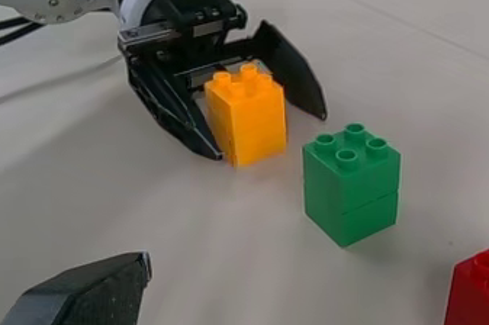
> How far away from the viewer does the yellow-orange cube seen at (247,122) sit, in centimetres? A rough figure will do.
30 centimetres
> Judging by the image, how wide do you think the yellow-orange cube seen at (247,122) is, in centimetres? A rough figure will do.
4 centimetres
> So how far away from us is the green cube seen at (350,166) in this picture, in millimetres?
237 millimetres
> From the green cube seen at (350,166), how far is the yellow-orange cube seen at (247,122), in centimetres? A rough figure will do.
8 centimetres
